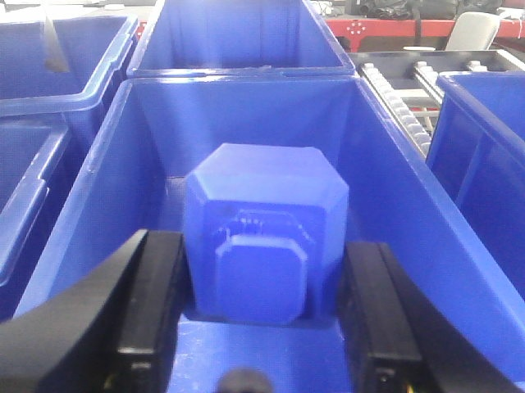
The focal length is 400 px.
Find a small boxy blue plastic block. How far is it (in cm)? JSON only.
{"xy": [265, 212], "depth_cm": 9.4}
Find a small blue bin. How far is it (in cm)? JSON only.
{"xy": [477, 155], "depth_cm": 53.1}
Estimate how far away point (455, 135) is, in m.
0.579
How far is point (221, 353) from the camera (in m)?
0.416
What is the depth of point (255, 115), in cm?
61.2
